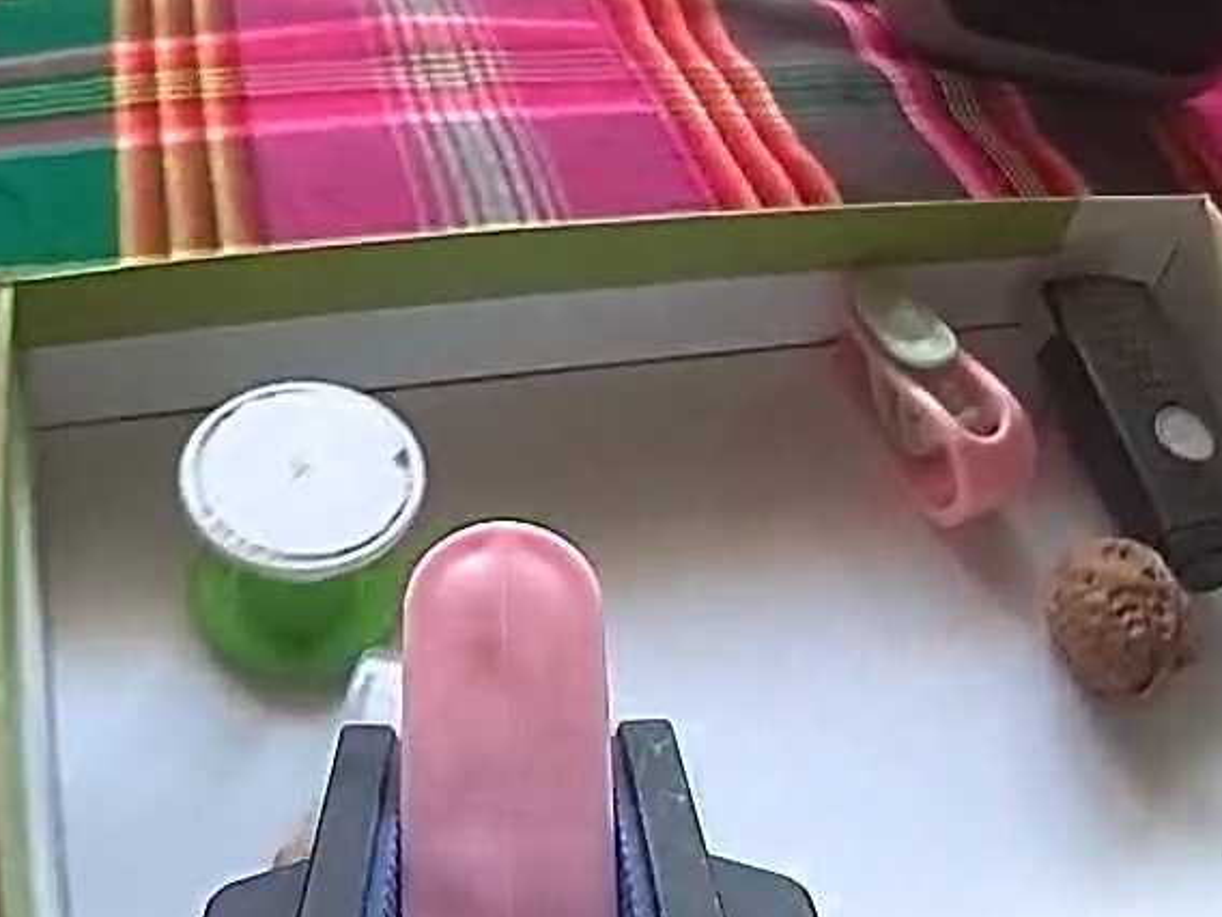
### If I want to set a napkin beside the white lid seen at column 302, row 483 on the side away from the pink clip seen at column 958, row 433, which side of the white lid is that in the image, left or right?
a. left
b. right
a. left

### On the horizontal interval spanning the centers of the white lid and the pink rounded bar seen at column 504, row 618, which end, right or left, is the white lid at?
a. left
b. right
a. left

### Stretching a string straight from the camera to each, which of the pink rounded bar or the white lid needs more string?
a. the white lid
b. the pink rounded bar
a. the white lid

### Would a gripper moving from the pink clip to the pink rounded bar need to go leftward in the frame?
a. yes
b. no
a. yes

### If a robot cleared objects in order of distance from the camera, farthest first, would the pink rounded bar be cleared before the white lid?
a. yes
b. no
b. no

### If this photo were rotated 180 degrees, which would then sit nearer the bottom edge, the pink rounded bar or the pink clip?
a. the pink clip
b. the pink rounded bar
a. the pink clip

